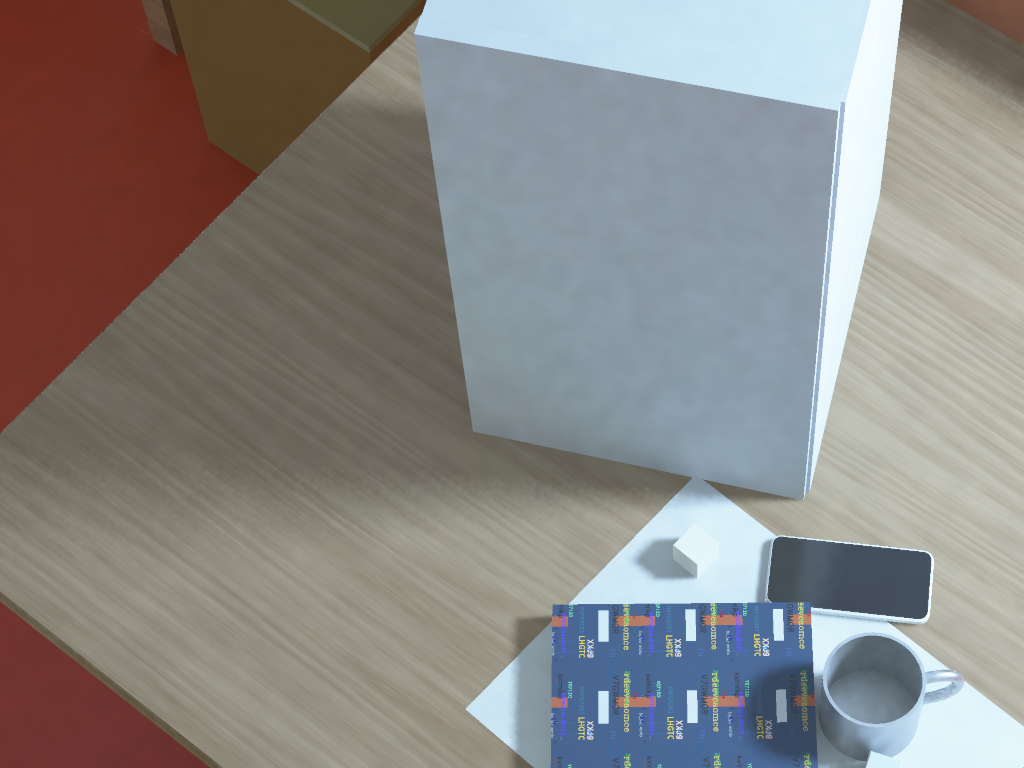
Input: Can you tell how far the cube located at (696, 550) is from the camera?
A. 3.56 m
B. 2.29 m
C. 5.53 m
D. 1.47 m
Output: B
Input: Please compute the straight-line distance between the phone located at (851, 579) and the cube located at (696, 550).
A. 0.09 m
B. 0.14 m
Output: B
Input: Less than 3 m from the camera: is that where the mug located at (876, 695) is?
A. No
B. Yes
Output: B
Input: What distance separates the phone located at (851, 579) from the camera?
A. 3.49 m
B. 1.50 m
C. 2.29 m
Output: C
